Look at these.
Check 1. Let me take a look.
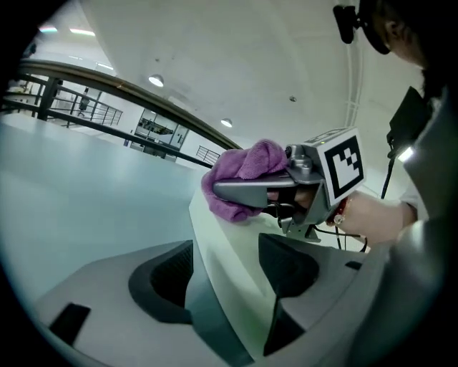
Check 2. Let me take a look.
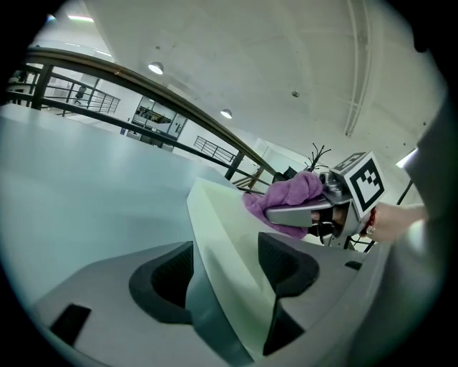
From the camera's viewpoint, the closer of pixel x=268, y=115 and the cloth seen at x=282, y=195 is the cloth seen at x=282, y=195.
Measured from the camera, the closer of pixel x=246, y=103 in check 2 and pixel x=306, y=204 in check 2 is pixel x=306, y=204 in check 2.
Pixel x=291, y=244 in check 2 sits 0.2 ft from the camera.
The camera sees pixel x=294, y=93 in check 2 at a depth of 7.7 ft.
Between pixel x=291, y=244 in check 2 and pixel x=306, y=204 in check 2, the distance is 0.3 ft.
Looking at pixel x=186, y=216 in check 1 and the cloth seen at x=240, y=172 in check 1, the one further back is pixel x=186, y=216 in check 1.
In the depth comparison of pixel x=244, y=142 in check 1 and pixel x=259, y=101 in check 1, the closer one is pixel x=259, y=101 in check 1.
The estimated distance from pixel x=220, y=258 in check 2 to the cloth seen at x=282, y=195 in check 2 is 0.4 ft.
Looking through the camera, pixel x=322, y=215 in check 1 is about 0.3 ft away.
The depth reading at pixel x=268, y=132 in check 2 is 13.7 ft.
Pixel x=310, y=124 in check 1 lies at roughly 9.4 ft from the camera.
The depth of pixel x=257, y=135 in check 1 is 14.9 ft.
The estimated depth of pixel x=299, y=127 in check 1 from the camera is 10.5 ft.
